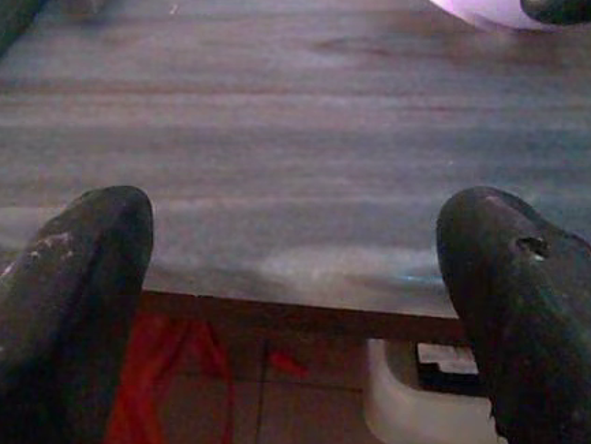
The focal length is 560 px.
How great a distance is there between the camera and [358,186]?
0.168 metres

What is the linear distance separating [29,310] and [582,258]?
0.068 metres

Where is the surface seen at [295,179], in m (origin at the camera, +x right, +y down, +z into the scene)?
(0.000, -0.013, 0.168)

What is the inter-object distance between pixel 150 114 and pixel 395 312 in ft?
0.339

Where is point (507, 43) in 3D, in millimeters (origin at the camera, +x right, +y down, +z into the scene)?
(88, -74, 230)

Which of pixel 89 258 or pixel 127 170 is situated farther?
pixel 127 170

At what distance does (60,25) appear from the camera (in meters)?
0.223

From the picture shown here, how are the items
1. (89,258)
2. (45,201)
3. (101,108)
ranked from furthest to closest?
1. (101,108)
2. (45,201)
3. (89,258)

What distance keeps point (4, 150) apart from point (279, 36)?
0.381ft

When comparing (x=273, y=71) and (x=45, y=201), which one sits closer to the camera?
(x=45, y=201)

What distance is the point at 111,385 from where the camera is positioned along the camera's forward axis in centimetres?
7.8

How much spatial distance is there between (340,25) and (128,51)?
9.0 centimetres

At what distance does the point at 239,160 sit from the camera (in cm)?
17.3

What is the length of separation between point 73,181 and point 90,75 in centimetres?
5.7

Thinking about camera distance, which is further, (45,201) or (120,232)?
(45,201)

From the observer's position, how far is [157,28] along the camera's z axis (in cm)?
22.6

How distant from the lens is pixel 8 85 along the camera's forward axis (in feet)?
0.633

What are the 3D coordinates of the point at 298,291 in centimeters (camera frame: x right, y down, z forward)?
(0.1, 1.8, 15.0)

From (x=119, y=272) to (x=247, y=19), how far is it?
18.1cm

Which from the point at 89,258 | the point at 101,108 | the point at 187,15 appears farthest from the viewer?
the point at 187,15

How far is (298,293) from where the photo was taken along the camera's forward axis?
0.150 metres

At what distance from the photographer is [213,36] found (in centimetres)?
22.3

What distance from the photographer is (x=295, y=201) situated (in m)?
0.163
